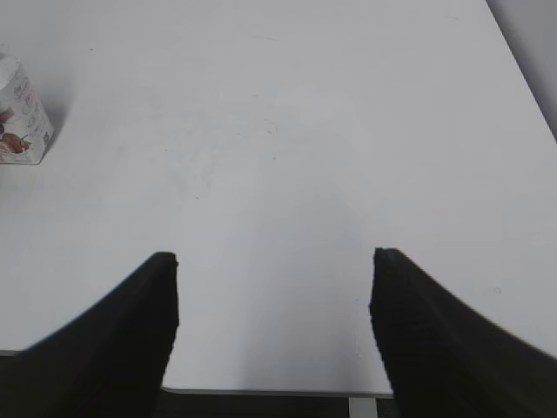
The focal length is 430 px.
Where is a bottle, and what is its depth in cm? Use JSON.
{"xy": [18, 121], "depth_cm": 40.4}
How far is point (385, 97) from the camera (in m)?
0.52
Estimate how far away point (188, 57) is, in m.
0.55
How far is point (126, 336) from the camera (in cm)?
8.3
